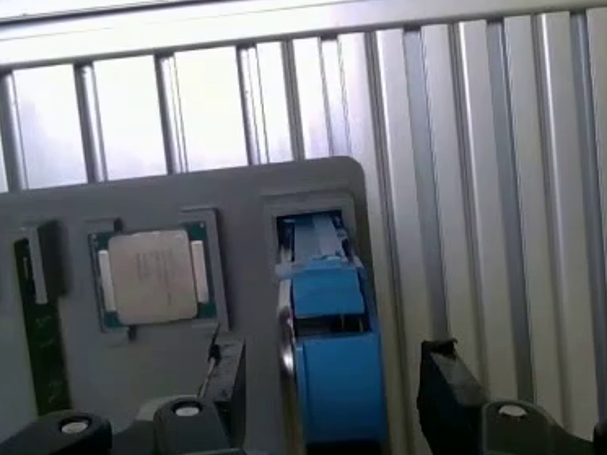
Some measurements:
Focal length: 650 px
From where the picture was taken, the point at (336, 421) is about sixteen centimetres away.
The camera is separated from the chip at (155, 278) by thirty centimetres.
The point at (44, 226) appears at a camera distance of thirty centimetres.
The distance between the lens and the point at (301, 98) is thirty-two centimetres.
